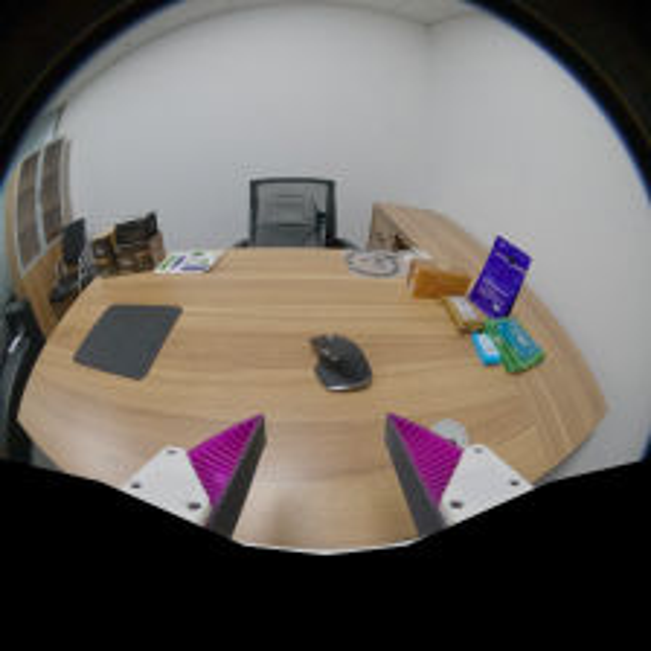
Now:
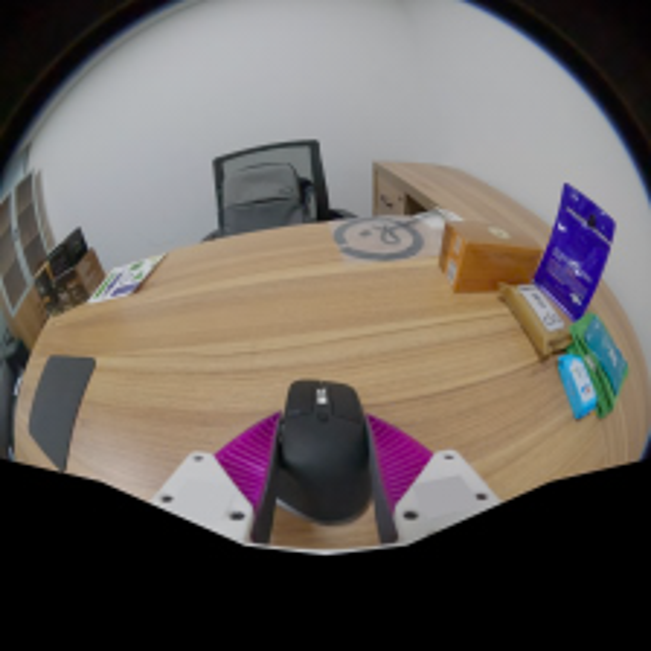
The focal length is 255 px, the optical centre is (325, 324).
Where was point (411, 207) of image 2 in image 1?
[397, 244]
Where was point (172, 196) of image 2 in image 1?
[198, 200]
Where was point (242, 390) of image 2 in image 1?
[302, 324]
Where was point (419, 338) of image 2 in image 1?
[390, 314]
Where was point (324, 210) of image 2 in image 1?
[330, 238]
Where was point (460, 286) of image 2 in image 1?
[416, 293]
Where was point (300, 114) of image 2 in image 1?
[320, 150]
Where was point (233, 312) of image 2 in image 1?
[291, 291]
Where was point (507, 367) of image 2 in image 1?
[436, 332]
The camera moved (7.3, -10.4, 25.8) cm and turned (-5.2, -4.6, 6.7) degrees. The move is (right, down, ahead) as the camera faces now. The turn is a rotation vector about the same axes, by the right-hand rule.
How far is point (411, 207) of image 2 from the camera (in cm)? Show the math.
In image 1: (397, 244)
Lens distortion: too large to triangulate
Estimated depth ≈ 79.0 cm
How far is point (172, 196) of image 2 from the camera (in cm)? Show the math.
In image 1: (198, 200)
Lens distortion: too large to triangulate
Estimated depth ≈ 128.4 cm
